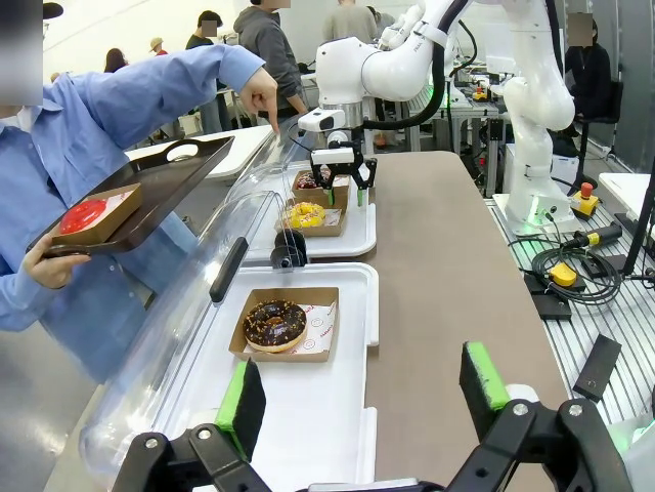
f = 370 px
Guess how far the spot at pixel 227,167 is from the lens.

~123.7 centimetres

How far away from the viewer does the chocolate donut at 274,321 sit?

~52.5 centimetres

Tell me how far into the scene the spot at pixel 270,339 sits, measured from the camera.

~49.6 centimetres

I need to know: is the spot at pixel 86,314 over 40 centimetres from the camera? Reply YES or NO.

YES

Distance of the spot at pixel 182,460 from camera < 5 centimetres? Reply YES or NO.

NO

